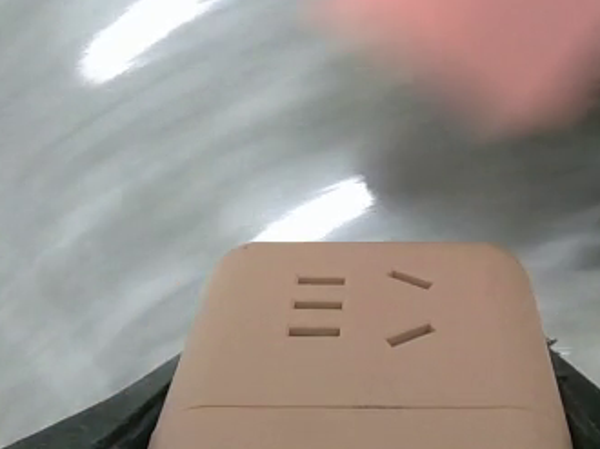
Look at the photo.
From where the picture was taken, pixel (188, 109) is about 18.0 cm away.
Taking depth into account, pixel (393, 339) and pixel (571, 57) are 5.5 cm apart.
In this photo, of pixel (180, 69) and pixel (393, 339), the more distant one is pixel (180, 69).
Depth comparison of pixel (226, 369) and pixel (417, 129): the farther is pixel (417, 129).
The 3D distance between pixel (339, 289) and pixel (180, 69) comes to 8.3 cm.
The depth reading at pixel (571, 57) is 11.4 cm.
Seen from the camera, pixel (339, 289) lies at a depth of 11.3 cm.
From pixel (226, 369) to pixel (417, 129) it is 8.4 cm.
